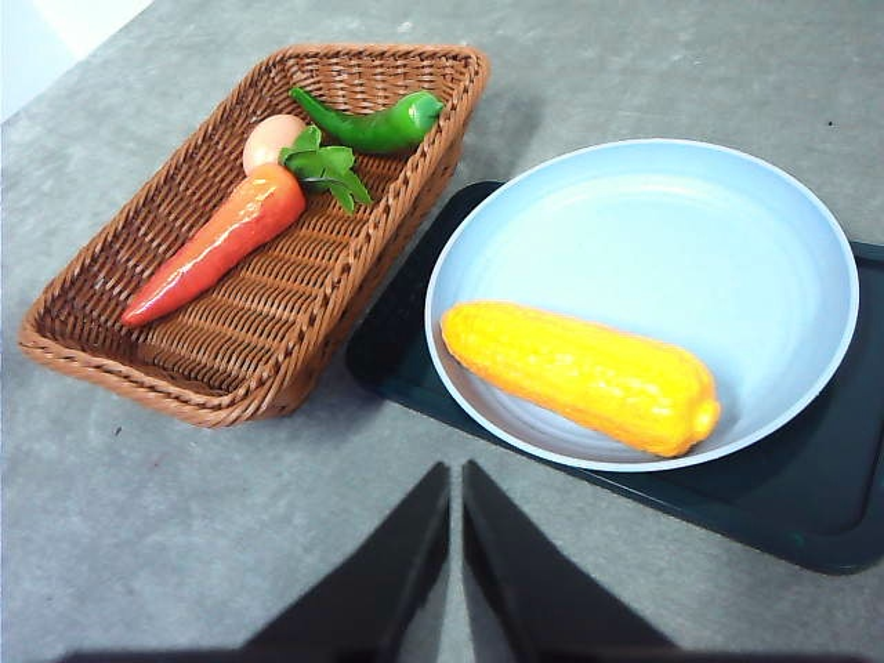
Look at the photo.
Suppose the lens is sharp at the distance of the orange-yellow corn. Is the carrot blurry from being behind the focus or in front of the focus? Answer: behind the focus
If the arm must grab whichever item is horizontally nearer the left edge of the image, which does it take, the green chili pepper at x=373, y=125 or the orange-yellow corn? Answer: the green chili pepper
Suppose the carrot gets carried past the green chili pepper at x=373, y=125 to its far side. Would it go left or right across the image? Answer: right
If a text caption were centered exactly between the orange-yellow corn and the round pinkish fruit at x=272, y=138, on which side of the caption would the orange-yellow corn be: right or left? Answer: right
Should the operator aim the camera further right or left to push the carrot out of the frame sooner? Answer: right
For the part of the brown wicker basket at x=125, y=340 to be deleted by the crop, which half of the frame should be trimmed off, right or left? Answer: left
